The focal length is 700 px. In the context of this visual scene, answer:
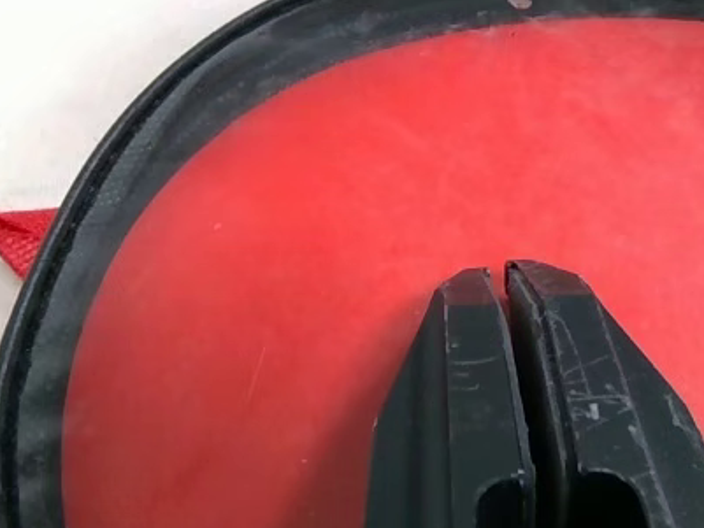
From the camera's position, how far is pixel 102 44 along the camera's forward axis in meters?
0.16

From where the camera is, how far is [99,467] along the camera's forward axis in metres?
0.10

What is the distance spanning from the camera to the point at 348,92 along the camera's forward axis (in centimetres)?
12.6

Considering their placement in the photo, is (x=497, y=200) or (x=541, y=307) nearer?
(x=541, y=307)

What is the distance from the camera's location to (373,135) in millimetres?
121

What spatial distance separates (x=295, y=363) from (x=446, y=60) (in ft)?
0.21

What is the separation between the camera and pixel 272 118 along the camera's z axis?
122 millimetres

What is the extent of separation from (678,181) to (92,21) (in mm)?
134

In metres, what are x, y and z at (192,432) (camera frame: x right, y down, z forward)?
(-0.022, 0.024, 0.103)

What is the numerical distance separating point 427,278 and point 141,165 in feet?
0.17

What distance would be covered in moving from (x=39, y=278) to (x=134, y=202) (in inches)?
0.70

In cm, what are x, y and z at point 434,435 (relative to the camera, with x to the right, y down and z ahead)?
(0.8, 1.6, 6.5)

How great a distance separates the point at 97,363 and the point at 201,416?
0.67 inches

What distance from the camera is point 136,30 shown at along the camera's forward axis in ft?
0.53

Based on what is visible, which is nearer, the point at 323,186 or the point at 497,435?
the point at 497,435

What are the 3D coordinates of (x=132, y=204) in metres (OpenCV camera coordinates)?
(-0.035, -0.010, 0.114)

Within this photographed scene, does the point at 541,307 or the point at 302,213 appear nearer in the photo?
the point at 541,307

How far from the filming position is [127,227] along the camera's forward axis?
11.3 centimetres

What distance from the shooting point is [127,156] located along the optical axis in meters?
0.12

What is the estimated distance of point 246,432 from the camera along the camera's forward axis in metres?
0.10
